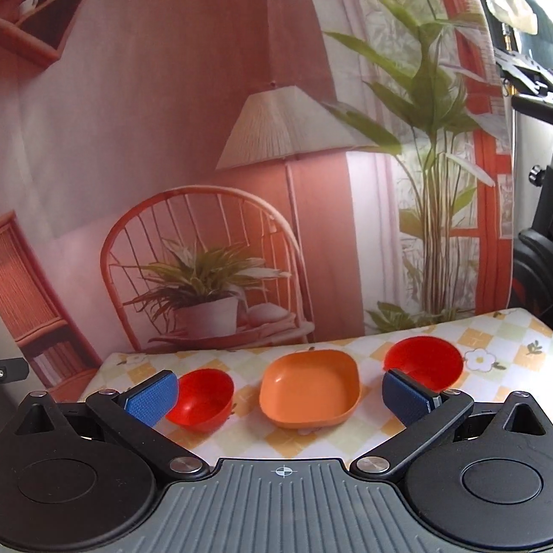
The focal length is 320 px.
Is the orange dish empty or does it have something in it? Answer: The orange dish is empty.
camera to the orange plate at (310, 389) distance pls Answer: 48 centimetres
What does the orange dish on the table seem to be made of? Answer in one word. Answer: Plastic
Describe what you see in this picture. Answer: Two red bowls and an orange squarish dish sit on a table covered with a checked, flowered cloth. Behind them hangs a printed backdrop showing a room with a chair, a lamp and potted plants. The dark jaws of a gripper, with blue pads, reach in from the bottom of the view.
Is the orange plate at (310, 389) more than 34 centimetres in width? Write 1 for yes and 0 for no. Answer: 0
